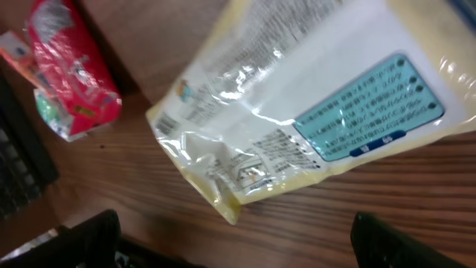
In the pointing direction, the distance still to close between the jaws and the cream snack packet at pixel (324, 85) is 4.8 centimetres.
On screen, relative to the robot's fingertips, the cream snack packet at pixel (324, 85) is higher.
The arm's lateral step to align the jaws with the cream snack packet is 4.4 centimetres to the right.
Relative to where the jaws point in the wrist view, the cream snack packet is 4.3 centimetres up.
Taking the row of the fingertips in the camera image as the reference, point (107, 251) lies below it.
